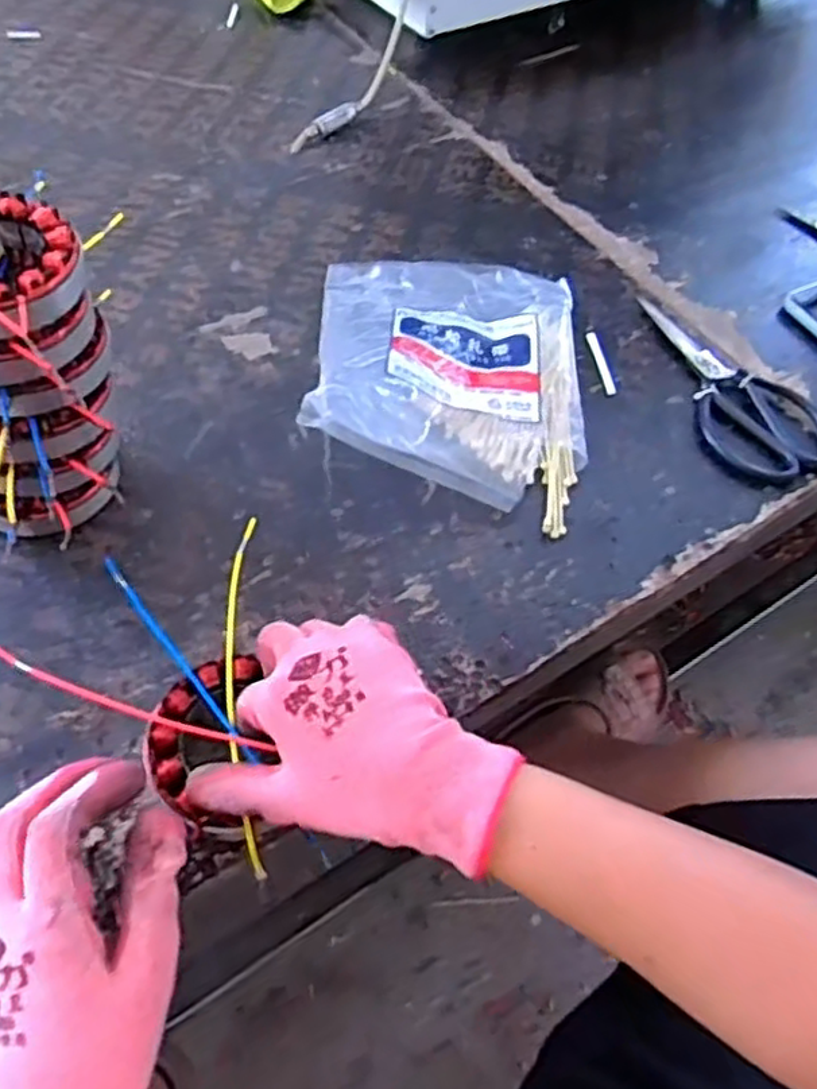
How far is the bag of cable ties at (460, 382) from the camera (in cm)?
60.0
